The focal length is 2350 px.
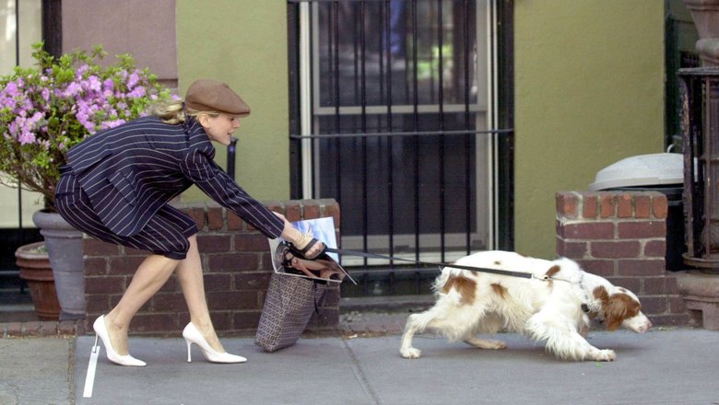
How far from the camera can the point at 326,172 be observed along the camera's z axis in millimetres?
16297

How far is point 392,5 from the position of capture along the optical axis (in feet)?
52.8

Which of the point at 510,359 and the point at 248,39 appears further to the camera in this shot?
the point at 248,39

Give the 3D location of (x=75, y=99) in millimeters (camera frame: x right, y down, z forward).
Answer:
(-1693, -612, 13992)

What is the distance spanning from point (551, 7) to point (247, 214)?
5071mm

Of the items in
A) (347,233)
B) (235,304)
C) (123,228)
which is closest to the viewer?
(123,228)

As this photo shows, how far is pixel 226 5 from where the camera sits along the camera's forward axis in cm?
1557

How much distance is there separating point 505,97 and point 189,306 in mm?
4512

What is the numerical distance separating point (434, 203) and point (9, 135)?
11.8 feet

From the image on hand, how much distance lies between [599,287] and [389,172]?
3855 mm

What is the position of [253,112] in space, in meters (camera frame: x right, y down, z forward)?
(-0.71, -0.60, 15.70)

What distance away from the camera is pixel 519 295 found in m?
12.4

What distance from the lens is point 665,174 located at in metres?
14.2

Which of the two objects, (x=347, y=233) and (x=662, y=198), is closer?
(x=662, y=198)

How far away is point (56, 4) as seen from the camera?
52.8 feet

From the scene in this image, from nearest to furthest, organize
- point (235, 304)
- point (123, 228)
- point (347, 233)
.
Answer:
point (123, 228) < point (235, 304) < point (347, 233)

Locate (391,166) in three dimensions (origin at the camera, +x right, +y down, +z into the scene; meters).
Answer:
(0.22, -0.25, 16.23)

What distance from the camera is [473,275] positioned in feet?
41.1

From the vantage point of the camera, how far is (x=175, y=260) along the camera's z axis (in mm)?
11922

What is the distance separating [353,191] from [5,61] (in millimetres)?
2582

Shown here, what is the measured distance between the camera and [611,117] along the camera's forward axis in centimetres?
1625

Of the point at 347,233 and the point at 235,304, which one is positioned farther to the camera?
the point at 347,233

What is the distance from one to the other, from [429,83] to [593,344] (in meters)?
3.38
